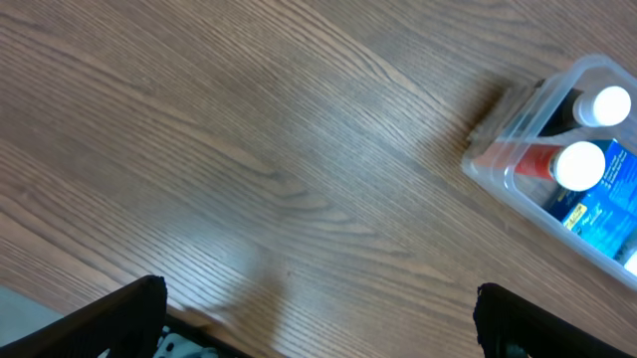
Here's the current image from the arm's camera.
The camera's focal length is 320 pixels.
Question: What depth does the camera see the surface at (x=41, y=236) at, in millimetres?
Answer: 342 mm

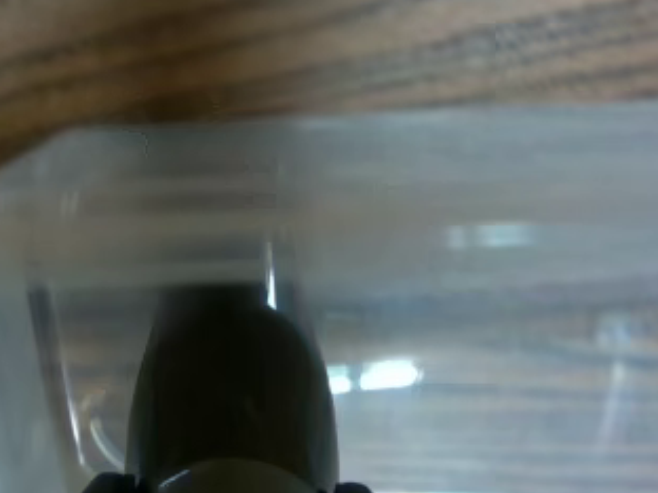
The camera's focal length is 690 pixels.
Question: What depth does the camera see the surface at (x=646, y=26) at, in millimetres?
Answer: 161 mm

